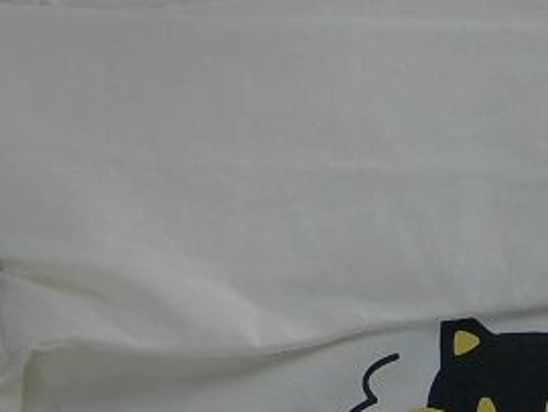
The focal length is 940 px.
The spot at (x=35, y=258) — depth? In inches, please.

The camera is 14.0 in from the spot at (x=35, y=258).

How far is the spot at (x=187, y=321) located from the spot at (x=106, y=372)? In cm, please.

3.6 cm

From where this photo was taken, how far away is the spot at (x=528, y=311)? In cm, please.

The spot at (x=528, y=311) sits about 40.2 cm away.

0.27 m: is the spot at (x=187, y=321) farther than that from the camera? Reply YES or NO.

YES

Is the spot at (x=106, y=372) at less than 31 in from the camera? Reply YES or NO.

YES

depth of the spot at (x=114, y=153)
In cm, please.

That's 38.1 cm.

